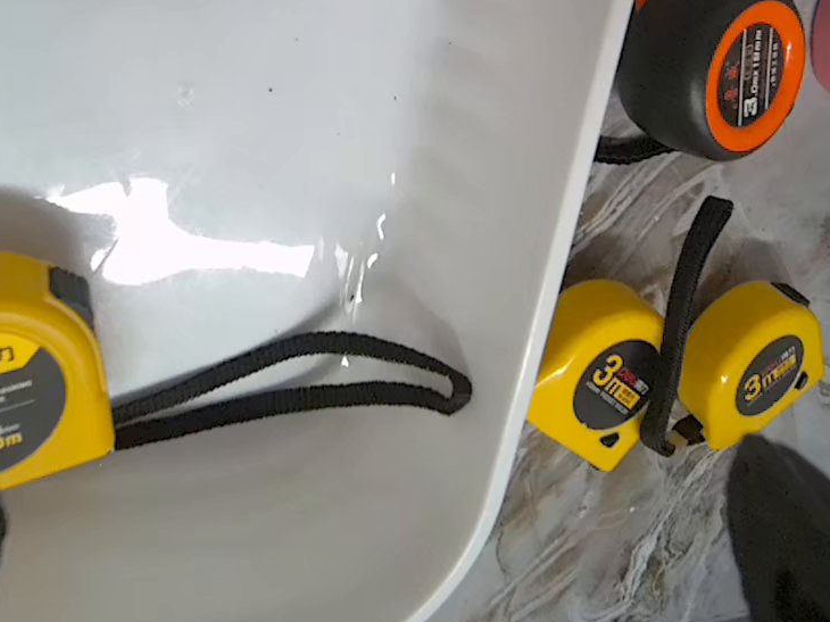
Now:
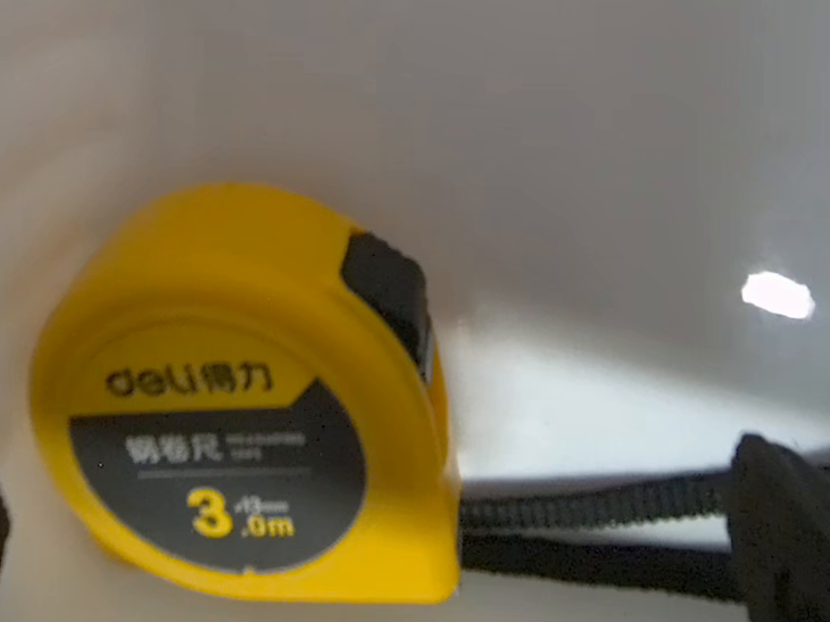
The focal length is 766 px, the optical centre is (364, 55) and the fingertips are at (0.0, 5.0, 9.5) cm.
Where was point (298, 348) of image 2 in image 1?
[29, 334]
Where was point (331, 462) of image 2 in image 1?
[47, 392]
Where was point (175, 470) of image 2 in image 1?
out of view
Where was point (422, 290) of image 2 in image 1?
[87, 291]
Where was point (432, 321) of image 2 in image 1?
[93, 307]
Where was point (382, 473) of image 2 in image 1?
[75, 393]
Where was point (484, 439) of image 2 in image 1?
[123, 370]
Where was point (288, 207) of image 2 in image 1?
[8, 262]
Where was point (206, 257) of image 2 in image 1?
out of view
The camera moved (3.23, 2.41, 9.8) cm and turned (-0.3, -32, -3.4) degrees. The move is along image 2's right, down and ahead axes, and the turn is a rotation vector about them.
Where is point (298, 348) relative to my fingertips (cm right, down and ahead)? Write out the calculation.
Same point in image 1: (29, 334)
Lens distortion: small
With the camera's turn undone = (29, 334) rotated by (0.3, 32, 3.4) degrees = (462, 301)
Parallax in x = 462 - 298 = 164 px
Pixels from centre = 462 - 364 = 98 px
Depth = (focal length × move right - pixels from centre × move ahead) / parallax = (766 × 3.23 - 98 × 9.8) / 164 = (2474.18 - 960.4) / 164 = 1513.78 / 164 = 9.2 cm
Right of the camera ≈ -0.8 cm
Down from the camera ≈ 3.3 cm
Offset = (right, down, depth) - fingertips = (-0.8, 3.3, 9.2) - (0.0, 5.0, 9.5) = (-0.8, -1.7, -0.3) cm
Between the fingers? maybe
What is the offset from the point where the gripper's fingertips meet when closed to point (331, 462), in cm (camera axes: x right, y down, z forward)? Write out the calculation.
Same point in image 1: (47, 392)
Lens distortion: small
With the camera's turn undone = (47, 392) rotated by (0.3, 32, 3.4) degrees = (475, 358)
Parallax in x = 475 - 331 = 144 px
Pixels from centre = 475 - 364 = 111 px
Depth = (focal length × move right - pixels from centre × move ahead) / parallax = (766 × 3.23 - 111 × 9.8) / 144 = (2474.18 - 1087.8) / 144 = 1386.38 / 144 = 9.6 cm
Right of the camera ≈ -0.4 cm
Down from the camera ≈ 4.8 cm
Offset = (right, down, depth) - fingertips = (-0.4, 4.8, 9.6) - (0.0, 5.0, 9.5) = (-0.4, -0.2, 0.1) cm
Between the fingers? yes
